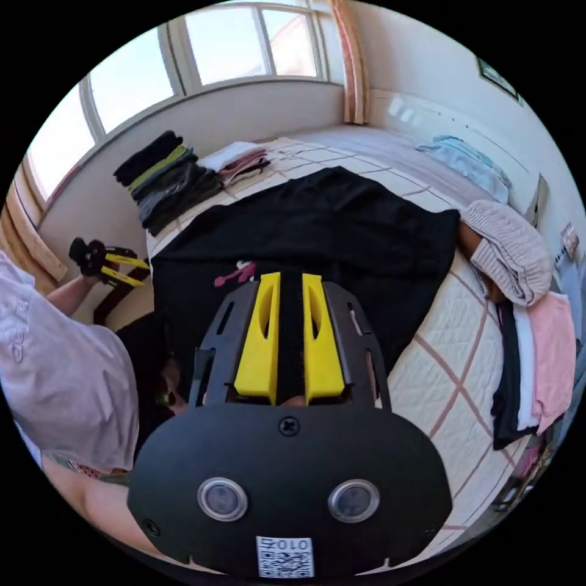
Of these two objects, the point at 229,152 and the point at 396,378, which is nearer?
the point at 396,378

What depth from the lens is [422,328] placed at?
0.745ft

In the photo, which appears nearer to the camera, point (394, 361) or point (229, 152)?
point (394, 361)

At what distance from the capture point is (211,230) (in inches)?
14.73

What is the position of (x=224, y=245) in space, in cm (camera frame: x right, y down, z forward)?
(-14.5, -11.4, 33.9)

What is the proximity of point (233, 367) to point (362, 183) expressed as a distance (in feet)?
1.84

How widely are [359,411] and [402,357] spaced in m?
0.22

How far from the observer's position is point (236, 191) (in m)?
0.49

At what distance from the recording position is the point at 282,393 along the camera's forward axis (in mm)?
199

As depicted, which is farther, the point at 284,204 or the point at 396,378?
the point at 284,204

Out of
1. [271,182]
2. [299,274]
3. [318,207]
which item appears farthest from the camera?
[271,182]

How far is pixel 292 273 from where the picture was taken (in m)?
0.29

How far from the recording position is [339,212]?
0.34 m

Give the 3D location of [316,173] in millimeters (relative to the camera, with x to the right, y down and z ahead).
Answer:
(77, -402, 459)

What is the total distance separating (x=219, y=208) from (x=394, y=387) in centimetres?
52.5

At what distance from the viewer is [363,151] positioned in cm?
64.8

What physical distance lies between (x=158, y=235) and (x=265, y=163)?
476mm

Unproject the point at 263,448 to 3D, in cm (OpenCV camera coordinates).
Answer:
(-0.9, 4.5, 3.9)

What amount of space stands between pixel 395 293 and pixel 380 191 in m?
0.34

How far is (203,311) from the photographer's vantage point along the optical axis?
27.7cm

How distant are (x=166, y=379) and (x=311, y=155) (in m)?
1.06

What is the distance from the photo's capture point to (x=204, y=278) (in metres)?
0.31

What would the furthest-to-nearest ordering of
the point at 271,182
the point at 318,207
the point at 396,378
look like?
the point at 271,182, the point at 318,207, the point at 396,378
